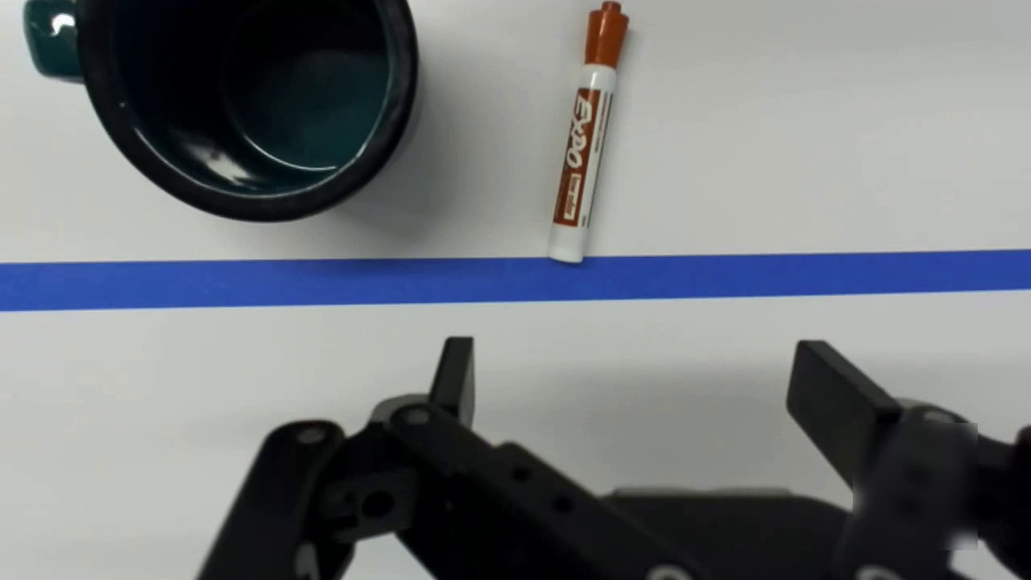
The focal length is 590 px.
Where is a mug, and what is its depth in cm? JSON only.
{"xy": [257, 89], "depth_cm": 25.3}
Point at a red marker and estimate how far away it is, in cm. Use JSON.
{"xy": [581, 145], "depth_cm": 28.3}
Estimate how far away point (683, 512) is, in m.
0.09
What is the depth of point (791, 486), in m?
0.35
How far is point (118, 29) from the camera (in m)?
0.18
